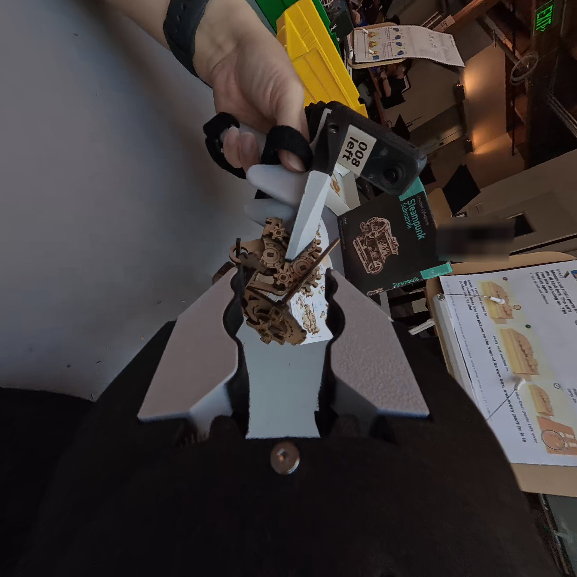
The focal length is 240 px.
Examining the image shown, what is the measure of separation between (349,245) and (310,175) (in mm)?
352

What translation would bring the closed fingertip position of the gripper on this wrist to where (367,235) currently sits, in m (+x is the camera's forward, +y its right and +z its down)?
(0.322, 0.156, -0.090)

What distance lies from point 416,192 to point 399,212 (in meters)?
0.044

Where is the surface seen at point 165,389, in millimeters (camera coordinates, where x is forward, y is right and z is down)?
(68, -34, 28)

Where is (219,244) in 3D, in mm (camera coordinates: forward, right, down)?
(252, -72, -45)

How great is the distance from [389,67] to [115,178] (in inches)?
199.35

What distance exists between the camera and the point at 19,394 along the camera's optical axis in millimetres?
112

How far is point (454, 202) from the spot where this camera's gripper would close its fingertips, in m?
2.245

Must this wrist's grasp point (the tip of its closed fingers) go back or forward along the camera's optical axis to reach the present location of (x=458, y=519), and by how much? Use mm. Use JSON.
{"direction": "back", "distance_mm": 111}

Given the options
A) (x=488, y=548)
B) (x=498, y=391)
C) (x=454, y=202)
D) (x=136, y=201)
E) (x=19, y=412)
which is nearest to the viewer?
(x=488, y=548)

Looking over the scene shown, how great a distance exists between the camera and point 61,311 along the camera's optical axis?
14.1cm

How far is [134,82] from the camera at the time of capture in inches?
8.96

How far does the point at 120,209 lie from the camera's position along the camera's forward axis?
0.184m

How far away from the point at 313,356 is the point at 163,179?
0.261 m

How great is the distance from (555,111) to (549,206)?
1716 mm

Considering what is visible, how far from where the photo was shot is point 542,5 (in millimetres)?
3500

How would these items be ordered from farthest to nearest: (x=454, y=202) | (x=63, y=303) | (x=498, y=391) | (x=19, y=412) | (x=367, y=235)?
(x=454, y=202) → (x=367, y=235) → (x=498, y=391) → (x=63, y=303) → (x=19, y=412)

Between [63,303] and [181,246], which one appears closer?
[63,303]

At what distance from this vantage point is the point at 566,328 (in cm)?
36.1

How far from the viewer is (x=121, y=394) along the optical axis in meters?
0.067

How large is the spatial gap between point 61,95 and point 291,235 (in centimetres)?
19.8

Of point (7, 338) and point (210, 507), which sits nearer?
point (210, 507)

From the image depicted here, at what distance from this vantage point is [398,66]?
12.013 feet

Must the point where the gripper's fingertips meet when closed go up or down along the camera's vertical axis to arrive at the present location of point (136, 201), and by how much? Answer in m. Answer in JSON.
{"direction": "up", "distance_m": 0.057}

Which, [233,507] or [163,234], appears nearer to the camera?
[233,507]

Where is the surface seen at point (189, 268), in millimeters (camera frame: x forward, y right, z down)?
(216, -88, -18)

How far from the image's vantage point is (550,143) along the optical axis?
430.6cm
